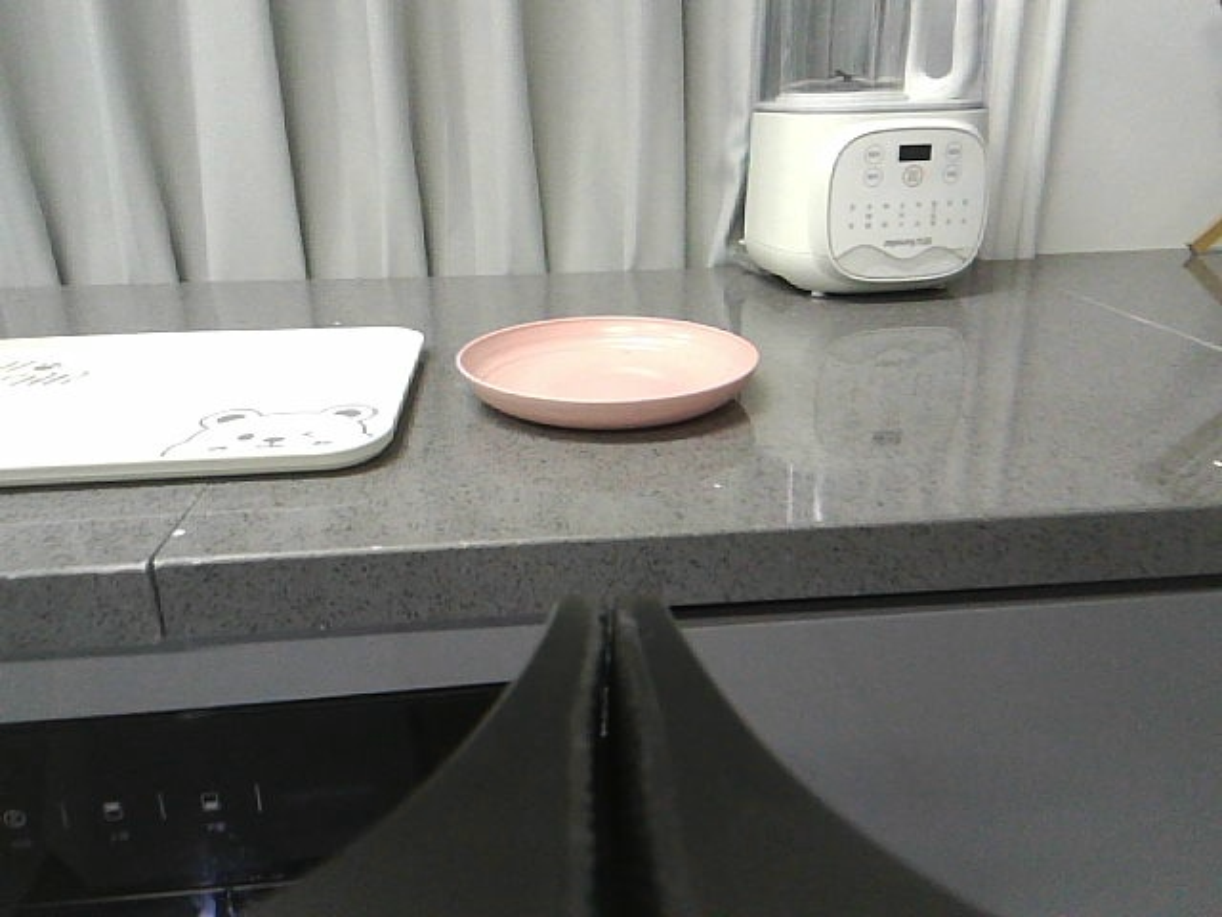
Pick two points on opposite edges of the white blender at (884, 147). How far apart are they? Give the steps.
Real size ≈ 21.1 cm
Opposite edges: (751, 147), (984, 147)
Size in the image = 984 − 751 = 233 px
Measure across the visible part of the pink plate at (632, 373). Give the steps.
Real size ≈ 18.8 cm
Opposite edges: (463, 373), (749, 373)
Size in the image = 749 − 463 = 286 px
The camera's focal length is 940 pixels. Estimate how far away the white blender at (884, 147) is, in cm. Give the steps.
Depth = focal length × real size / size in the image = 940 × 21.1 / 233 = 85.1 cm
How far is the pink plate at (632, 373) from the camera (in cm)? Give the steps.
Depth = focal length × real size / size in the image = 940 × 18.8 / 286 = 61.8 cm
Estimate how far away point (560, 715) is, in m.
0.083
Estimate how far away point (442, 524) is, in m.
0.455
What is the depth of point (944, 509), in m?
0.465
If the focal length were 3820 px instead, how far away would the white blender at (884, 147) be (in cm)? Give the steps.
Depth = focal length × real size / size in the image = 3820 × 21.1 / 233 = 345.9 cm
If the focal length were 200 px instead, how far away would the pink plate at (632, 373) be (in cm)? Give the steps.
Depth = focal length × real size / size in the image = 200 × 18.8 / 286 = 13.1 cm
